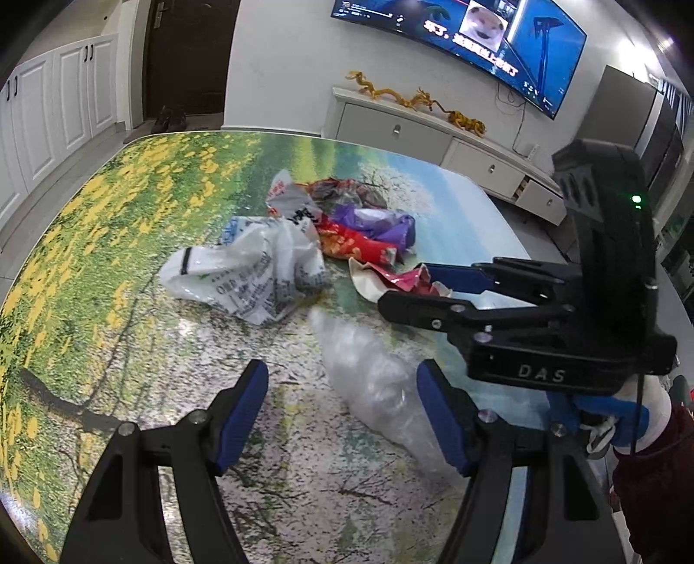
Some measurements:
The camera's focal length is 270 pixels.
Prompt: Which of the two, the point at 461,429 or the purple wrapper @ 382,221, is further from the camera?
Response: purple wrapper @ 382,221

Prompt: So how far away from us is the red packet @ 356,244 in this picture, in millimetres? Digits only.
Response: 174

Prompt: depth of the white printed plastic bag @ 251,277
Report lengths in millimetres. Digits only.
Response: 130

Prompt: Compare the depth of the point at 180,411 and the white cabinet @ 412,129; which is closer to the camera?
Response: point at 180,411

Prompt: Find which of the point at 415,344 and the point at 439,108 lies farther from the camera.
Response: point at 439,108

